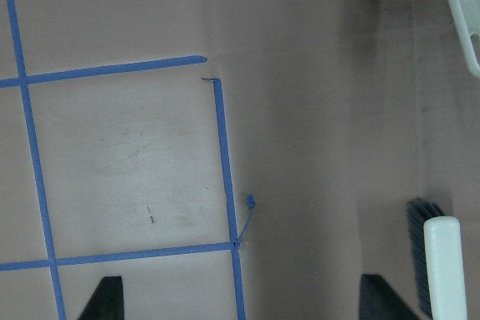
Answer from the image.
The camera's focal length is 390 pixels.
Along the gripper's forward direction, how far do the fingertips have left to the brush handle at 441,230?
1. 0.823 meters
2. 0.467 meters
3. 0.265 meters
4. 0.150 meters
3. 0.265 meters
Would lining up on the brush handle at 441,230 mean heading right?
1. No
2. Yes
2. Yes
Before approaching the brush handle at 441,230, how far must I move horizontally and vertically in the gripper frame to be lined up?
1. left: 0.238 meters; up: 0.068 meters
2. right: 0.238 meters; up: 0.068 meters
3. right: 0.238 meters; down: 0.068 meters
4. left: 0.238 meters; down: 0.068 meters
3. right: 0.238 meters; down: 0.068 meters
